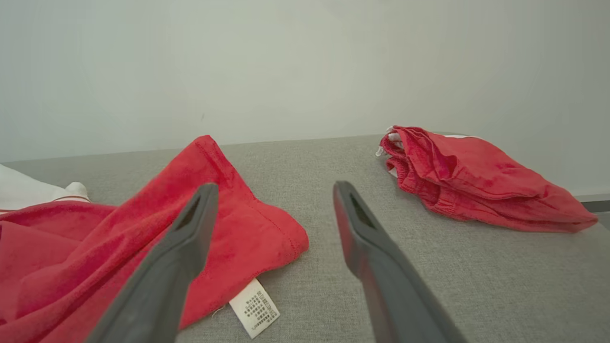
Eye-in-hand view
Question: Would lifting the red cloth @ (472, 185) straight up in the picture leave it on the left side of the image?
Answer: No

Question: Were the photo reflected across its vertical midline, where would the red cloth @ (472, 185) end up, left or right?
Answer: Left

